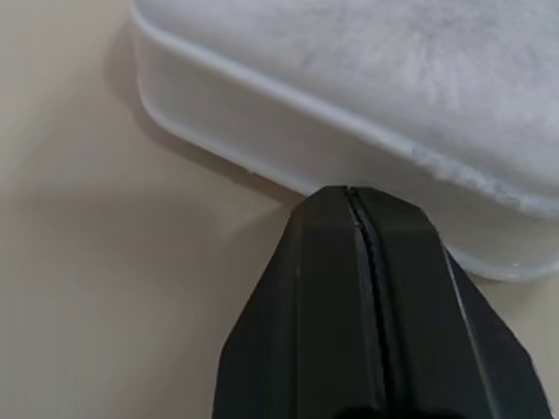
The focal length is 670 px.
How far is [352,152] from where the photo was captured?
8.9 centimetres

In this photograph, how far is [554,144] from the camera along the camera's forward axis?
80 mm

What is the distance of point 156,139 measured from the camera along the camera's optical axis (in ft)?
0.378

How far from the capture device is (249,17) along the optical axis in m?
0.089

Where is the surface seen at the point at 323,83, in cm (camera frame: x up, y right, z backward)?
(1.6, 0.6, -8.6)

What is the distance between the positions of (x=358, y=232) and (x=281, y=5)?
0.036 metres

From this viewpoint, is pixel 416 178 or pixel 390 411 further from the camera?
pixel 416 178

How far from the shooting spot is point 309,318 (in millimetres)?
64

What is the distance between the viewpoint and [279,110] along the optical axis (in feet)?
0.296

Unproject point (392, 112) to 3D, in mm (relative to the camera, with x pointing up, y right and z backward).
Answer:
(12, 14, -83)

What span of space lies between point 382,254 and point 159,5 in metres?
0.048

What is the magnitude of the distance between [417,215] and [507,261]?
2.4 centimetres

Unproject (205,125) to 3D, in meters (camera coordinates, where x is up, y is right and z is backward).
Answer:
(0.013, -0.011, -0.104)

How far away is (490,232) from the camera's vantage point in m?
0.090

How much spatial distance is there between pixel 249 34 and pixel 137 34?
1.9cm

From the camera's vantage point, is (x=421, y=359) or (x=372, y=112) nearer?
(x=421, y=359)

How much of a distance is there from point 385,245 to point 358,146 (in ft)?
0.065

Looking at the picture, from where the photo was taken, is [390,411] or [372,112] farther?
[372,112]

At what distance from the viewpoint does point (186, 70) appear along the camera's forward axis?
95 mm

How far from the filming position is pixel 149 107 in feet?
0.353
